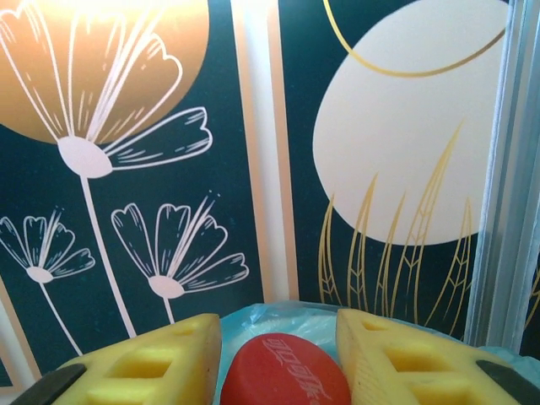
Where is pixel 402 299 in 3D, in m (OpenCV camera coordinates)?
(0.163, 0.115, 0.407)

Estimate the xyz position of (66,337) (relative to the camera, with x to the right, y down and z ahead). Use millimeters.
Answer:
(-260, 169, 422)

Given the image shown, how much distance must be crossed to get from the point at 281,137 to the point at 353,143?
2.96 inches

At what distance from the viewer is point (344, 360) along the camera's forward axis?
0.084 metres

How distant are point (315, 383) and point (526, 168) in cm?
35.5

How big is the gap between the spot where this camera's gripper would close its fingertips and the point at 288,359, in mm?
14

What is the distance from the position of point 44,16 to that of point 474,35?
0.398 metres

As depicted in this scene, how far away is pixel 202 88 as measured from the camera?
0.324 metres

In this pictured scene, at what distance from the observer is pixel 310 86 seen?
1.063 ft

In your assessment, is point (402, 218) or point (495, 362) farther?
point (402, 218)

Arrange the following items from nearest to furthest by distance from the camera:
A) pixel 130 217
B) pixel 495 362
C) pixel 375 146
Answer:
pixel 495 362 → pixel 375 146 → pixel 130 217

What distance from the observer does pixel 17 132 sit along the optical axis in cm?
33.6

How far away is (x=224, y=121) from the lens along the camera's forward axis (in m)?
0.334

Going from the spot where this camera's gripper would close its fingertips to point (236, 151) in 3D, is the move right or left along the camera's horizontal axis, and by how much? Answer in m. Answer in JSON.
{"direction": "left", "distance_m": 0.036}

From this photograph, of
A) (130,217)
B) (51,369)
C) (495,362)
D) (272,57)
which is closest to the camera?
(495,362)

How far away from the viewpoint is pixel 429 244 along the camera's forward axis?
0.382 metres

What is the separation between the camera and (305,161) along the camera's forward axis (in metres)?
0.349

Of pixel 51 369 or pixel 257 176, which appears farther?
pixel 51 369

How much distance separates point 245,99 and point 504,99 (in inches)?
9.93

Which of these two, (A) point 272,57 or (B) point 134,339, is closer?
(B) point 134,339

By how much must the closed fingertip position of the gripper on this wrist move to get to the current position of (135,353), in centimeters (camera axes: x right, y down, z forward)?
(-3.1, -0.3, -2.3)

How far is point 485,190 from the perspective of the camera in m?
0.360

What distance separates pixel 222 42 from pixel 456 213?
1.006 feet

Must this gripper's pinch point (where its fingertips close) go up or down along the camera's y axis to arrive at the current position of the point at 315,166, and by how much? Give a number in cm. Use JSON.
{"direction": "up", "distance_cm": 7.6}

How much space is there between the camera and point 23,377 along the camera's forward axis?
442 mm

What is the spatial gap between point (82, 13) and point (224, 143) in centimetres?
17.2

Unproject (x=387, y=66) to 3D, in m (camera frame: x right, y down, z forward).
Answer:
(0.113, -0.134, 0.318)
